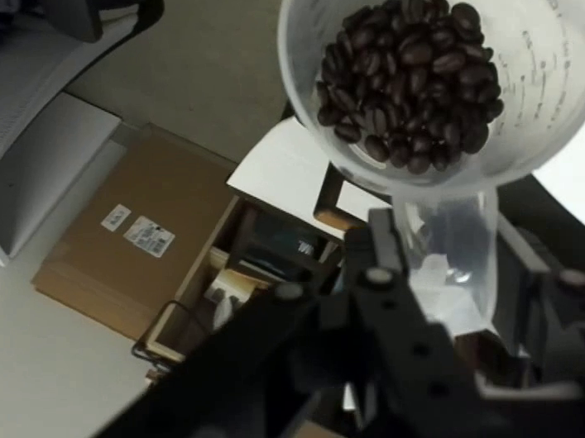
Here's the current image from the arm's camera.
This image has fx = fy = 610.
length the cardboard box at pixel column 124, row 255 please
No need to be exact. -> 84cm
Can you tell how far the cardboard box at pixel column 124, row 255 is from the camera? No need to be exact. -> 241cm
